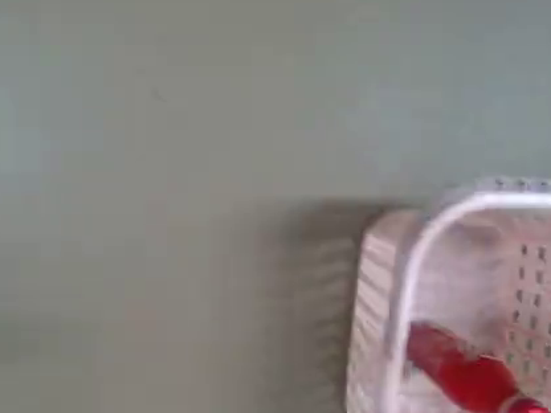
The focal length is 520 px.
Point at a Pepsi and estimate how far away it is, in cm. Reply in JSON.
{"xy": [474, 384], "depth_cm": 40.6}
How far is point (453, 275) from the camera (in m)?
0.514
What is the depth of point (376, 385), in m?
0.383
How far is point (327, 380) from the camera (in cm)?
54.0
